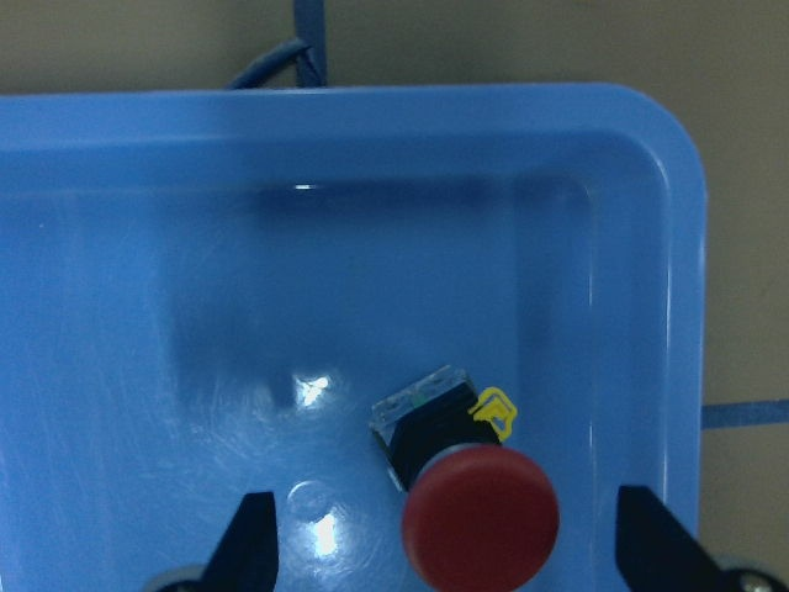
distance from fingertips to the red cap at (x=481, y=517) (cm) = 3.8
